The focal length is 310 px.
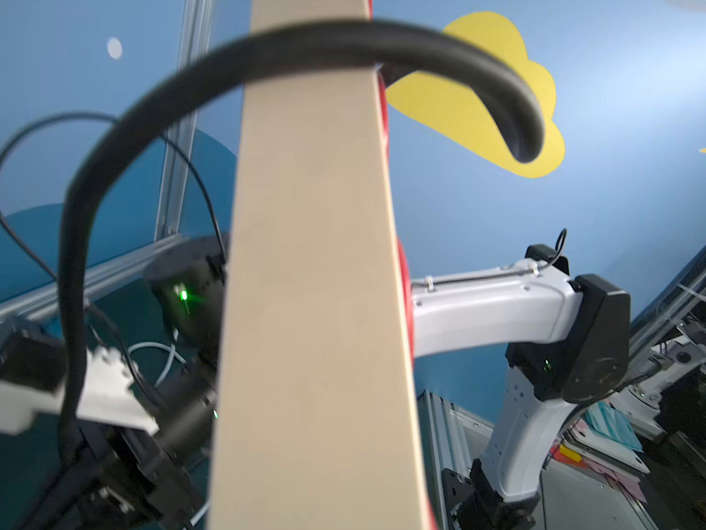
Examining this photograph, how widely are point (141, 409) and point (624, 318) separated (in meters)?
0.379

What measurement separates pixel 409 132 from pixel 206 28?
393mm

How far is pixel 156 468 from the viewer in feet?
0.571

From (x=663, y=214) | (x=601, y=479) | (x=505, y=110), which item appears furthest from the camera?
(x=601, y=479)

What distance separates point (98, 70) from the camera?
42.7 centimetres

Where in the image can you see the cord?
[327, 40]

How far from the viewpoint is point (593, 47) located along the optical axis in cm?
55.9

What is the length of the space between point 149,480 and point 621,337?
1.245 feet

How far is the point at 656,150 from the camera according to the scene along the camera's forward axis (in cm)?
59.7

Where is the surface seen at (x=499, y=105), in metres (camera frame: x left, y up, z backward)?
(-0.031, 0.032, -0.073)

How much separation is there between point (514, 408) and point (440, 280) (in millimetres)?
201

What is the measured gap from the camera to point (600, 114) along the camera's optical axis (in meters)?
0.586

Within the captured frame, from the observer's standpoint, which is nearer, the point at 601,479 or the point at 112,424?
the point at 112,424

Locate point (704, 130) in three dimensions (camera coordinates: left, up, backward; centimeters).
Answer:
(-57.8, 20.6, -58.3)

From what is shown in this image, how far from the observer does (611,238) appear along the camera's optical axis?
646 millimetres

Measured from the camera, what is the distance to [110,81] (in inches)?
17.68

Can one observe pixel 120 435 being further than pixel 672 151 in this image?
No

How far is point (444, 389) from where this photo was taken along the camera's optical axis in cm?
76.9
